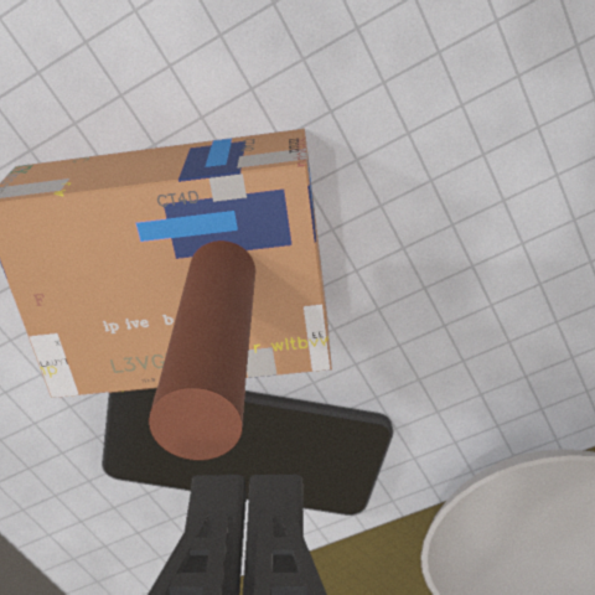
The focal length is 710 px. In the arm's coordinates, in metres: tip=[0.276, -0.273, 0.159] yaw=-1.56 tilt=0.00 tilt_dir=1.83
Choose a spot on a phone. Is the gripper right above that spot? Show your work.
Phone: at (265, 445)
Spot straight below the gripper: (267, 211)
Offset right in the image ≈ -0.007 m
Offset up in the image ≈ -0.143 m
Image right, in the arm's axes = (cos(yaw), sin(yaw)) = (cos(-1.56), sin(-1.56)) = (0.011, -1.000)
Image up, in the arm's axes = (-sin(yaw), cos(yaw)) = (1.000, 0.011)
Move = offset right × image right + offset up × image up = -0.007 × (0.011, -1.000) + (-0.143) × (1.000, 0.011) = (-0.143, 0.005) m
New position = tip + move = (0.276, -0.273) + (-0.143, 0.005) = (0.133, -0.268) m
Distance to move = √((-0.143)² + 0.005²) = 0.143 m
Lined up (within 0.02 m)? 0.143 ≥ 0.02, so no
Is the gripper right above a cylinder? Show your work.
Cylinder: at (207, 356)
Spot straight below the gripper: (267, 211)
Offset right in the image ≈ -0.015 m
Offset up in the image ≈ -0.011 m
Image right, in the arm's axes = (cos(yaw), sin(yaw)) = (cos(-1.56), sin(-1.56)) = (0.011, -1.000)
Image up, in the arm's axes = (-sin(yaw), cos(yaw)) = (1.000, 0.011)
Move = offset right × image right + offset up × image up = -0.015 × (0.011, -1.000) + (-0.011) × (1.000, 0.011) = (-0.011, 0.015) m
New position = tip + move = (0.276, -0.273) + (-0.011, 0.015) = (0.265, -0.258) m
Distance to move = √((-0.011)² + 0.015²) = 0.019 m
Lined up (within 0.02 m)? 0.019 < 0.02, so yes
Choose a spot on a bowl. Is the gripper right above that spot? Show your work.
Bowl: at (555, 529)
Spot straight below the gripper: (267, 211)
Offset right in the image ≈ 0.153 m
Offset up in the image ≈ -0.211 m
Image right, in the arm's axes = (cos(yaw), sin(yaw)) = (cos(-1.56), sin(-1.56)) = (0.011, -1.000)
Image up, in the arm's axes = (-sin(yaw), cos(yaw)) = (1.000, 0.011)
Move = offset right × image right + offset up × image up = 0.153 × (0.011, -1.000) + (-0.211) × (1.000, 0.011) = (-0.209, -0.155) m
New position = tip + move = (0.276, -0.273) + (-0.209, -0.155) = (0.067, -0.428) m
Distance to move = √((-0.209)² + (-0.155)²) = 0.260 m
Lined up (within 0.02 m)? 0.260 ≥ 0.02, so no
